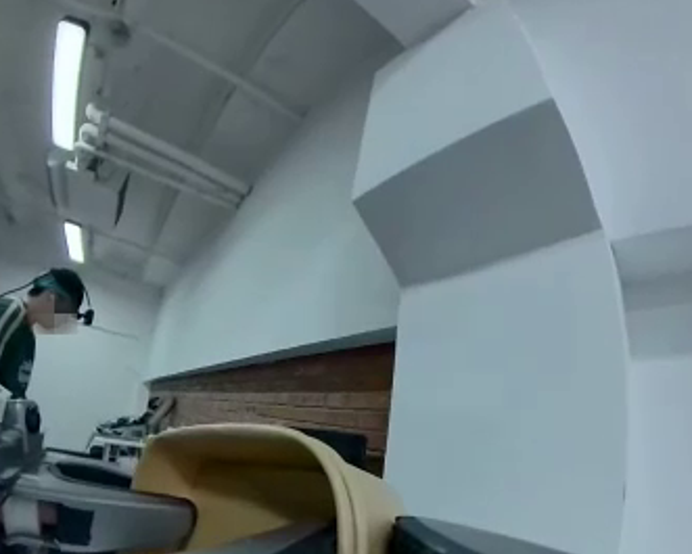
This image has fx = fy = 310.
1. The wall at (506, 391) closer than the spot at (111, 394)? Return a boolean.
true
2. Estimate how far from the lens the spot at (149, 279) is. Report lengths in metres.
4.974 metres
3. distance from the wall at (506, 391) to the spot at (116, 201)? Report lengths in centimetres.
407.9 centimetres
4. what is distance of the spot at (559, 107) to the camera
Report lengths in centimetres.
37.8 centimetres
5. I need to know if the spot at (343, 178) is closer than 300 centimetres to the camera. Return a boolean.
true
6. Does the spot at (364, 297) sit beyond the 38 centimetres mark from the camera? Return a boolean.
true
